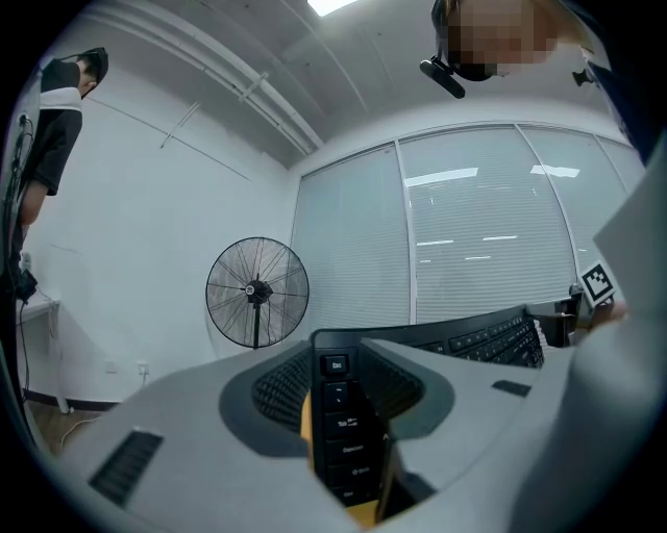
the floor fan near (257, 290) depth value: 985 millimetres.
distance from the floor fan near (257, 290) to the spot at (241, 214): 684 millimetres.
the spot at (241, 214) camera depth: 1172 millimetres.
